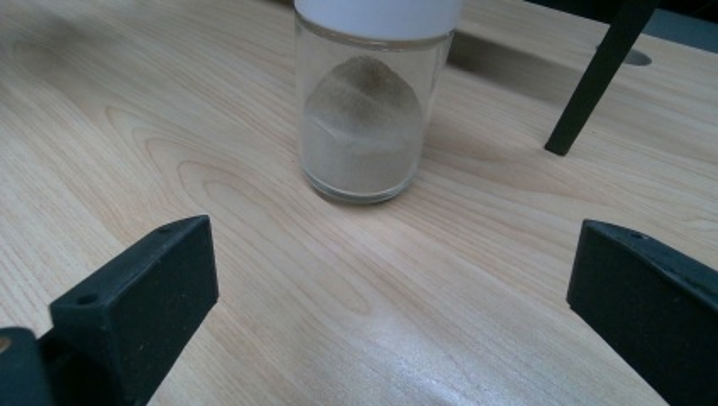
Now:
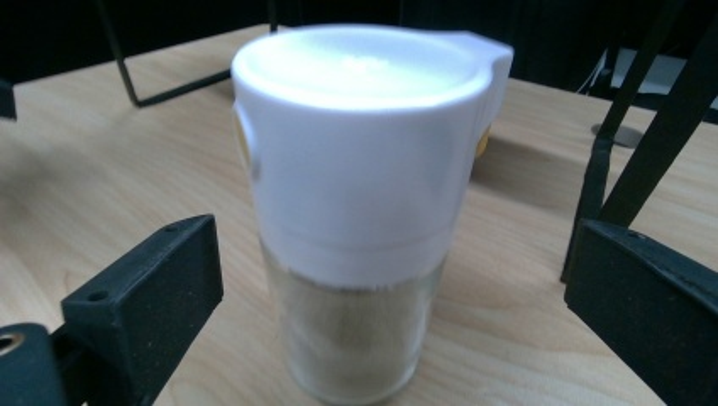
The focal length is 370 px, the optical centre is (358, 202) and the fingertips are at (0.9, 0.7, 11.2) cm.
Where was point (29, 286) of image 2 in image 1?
[75, 112]
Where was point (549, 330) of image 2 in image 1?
[528, 178]
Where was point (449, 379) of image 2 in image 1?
[439, 199]
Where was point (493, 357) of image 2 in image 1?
[478, 190]
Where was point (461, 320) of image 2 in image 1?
[453, 165]
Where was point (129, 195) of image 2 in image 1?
[157, 58]
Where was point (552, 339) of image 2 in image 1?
[530, 183]
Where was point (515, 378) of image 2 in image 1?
[494, 203]
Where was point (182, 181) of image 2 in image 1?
[206, 53]
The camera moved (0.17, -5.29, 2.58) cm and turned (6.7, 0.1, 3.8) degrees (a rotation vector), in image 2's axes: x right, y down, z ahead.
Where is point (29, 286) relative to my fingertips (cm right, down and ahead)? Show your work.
In image 1: (75, 112)
Lens distortion: small
Without the rotation = (75, 112) rotated by (-6.7, -0.1, -3.8) degrees = (75, 175)
Shift in y = 175 - 286 = -111 px
Pixels from centre = 175 - 202 = -27 px
Depth = (focal length * move down - pixels from centre * move ahead) / shift = (370 * (-5.29) - (-27) * 2.58) / (-111) = (-1957.3 - (-69.66)) / (-111) = -1887.64 / (-111) = 17.0 cm
Right of the camera ~ -15.3 cm
Down from the camera ~ 3.9 cm
From the fingertips = (right, down, depth) - fingertips = (-15.3, 3.9, 17.0) - (0.9, 0.7, 11.2) = (-16.2, 3.2, 5.8) cm
Between the fingers? no
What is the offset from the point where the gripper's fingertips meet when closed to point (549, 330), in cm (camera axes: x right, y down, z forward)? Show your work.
In image 1: (528, 178)
Lens distortion: small
Without the rotation = (528, 178) rotated by (-6.7, -0.1, -3.8) degrees = (526, 210)
Shift in y = 210 - 330 = -120 px
Pixels from centre = 210 - 202 = 8 px
Depth = (focal length * move down - pixels from centre * move ahead) / shift = (370 * (-5.29) - 8 * 2.58) / (-120) = (-1957.3 - 20.64) / (-120) = -1977.94 / (-120) = 16.5 cm
Right of the camera = (x - centre x) * depth / focal length = (549 - 358) * 16.5 / 370 = 8.5 cm
Down from the camera = (y - centre y) * depth / focal length = (330 - 202) * 16.5 / 370 = 5.7 cm
From the fingertips = (right, down, depth) - fingertips = (8.5, 5.7, 16.5) - (0.9, 0.7, 11.2) = (7.6, 5.0, 5.3) cm
Between the fingers? no
